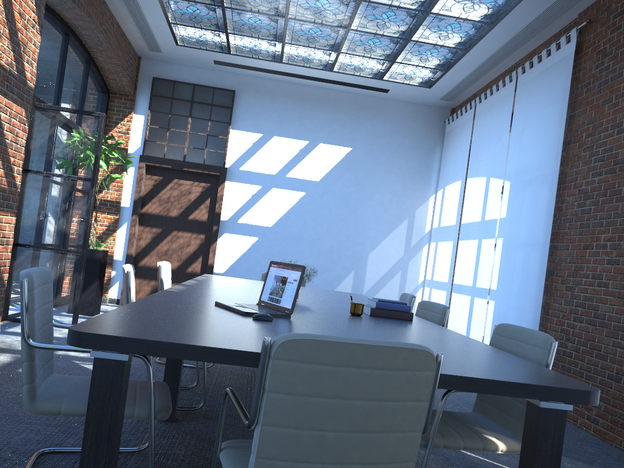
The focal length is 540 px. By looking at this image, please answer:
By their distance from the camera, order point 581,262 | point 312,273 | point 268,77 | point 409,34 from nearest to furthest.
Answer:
point 312,273 < point 581,262 < point 409,34 < point 268,77

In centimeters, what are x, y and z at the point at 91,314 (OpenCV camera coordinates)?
(-291, 78, 714)

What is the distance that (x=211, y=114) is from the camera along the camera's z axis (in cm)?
878

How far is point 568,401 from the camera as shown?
5.98 feet

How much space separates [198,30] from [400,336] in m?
6.14

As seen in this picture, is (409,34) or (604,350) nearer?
(604,350)

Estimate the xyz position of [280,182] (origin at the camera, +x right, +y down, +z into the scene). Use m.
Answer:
(-0.53, -1.21, 8.95)

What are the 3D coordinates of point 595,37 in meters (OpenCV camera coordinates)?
(2.72, -2.10, 5.19)

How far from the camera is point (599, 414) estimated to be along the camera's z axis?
4.40 meters

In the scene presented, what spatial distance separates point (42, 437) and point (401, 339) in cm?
196

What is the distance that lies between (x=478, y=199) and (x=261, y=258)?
3.58 m

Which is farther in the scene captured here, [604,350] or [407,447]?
[604,350]

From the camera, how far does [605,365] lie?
14.5ft

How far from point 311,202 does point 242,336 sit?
7.11 metres

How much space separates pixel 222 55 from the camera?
8106 mm

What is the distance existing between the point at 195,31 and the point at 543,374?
686cm

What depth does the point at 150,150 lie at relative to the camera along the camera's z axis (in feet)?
28.5

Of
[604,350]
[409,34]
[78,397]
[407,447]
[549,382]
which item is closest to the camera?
[407,447]

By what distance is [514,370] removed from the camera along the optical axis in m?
2.07

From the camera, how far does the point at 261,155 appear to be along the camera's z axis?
29.3 feet

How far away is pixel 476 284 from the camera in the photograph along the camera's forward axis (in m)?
6.98

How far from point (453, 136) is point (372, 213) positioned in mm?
1801

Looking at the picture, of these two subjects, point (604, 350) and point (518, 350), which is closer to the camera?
point (518, 350)
